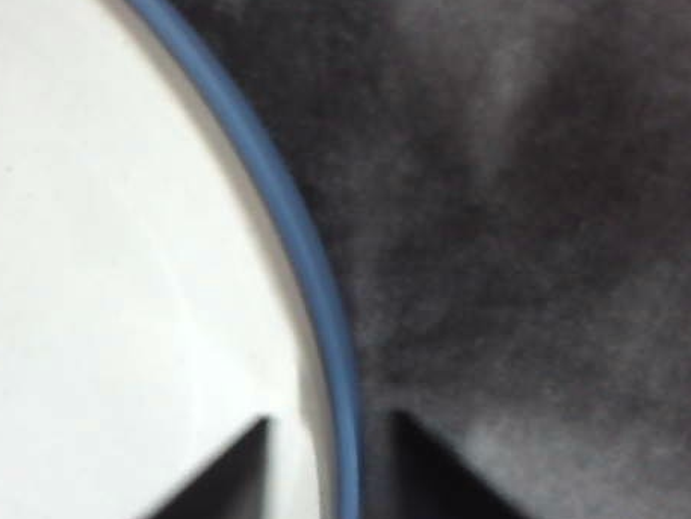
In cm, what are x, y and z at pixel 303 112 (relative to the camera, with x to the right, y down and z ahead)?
(-0.7, -2.6, 12.0)

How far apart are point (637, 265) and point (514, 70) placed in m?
0.034

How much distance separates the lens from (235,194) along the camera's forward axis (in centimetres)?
12.4

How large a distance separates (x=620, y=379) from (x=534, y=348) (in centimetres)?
1.4

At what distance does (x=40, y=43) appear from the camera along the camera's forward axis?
0.434 ft

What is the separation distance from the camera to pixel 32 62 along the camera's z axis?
13.5 cm

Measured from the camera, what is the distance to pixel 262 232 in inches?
4.87

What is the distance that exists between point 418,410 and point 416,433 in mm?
20

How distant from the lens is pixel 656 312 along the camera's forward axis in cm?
10.4

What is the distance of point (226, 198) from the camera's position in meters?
0.126

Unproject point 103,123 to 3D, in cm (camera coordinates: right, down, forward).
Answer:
(-4.7, -2.7, 13.3)

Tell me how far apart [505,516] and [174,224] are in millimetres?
83

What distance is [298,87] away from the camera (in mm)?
118

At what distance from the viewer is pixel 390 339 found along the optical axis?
0.419ft

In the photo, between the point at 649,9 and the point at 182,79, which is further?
the point at 182,79

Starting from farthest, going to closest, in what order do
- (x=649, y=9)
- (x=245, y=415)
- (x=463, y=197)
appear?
(x=245, y=415) → (x=463, y=197) → (x=649, y=9)

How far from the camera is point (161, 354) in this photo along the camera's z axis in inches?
5.87

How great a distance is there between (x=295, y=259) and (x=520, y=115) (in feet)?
0.148

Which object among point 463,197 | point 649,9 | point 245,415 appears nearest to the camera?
point 649,9

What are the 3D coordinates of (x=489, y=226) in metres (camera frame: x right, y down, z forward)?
(0.023, -0.005, 0.112)

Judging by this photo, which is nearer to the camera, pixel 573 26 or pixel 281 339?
pixel 573 26

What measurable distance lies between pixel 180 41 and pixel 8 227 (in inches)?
2.70
